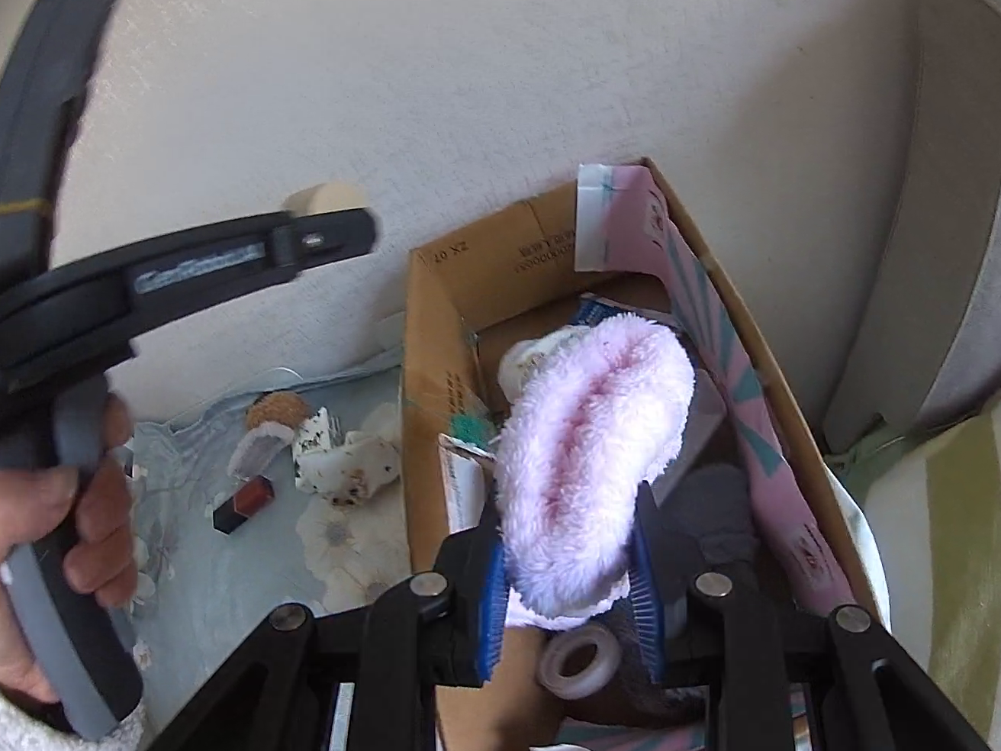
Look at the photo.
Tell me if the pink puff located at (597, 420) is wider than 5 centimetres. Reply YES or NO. NO
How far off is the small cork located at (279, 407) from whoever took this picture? 33.2 centimetres
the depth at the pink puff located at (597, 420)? 10.0 centimetres
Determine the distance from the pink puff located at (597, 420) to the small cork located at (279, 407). 33.7 centimetres
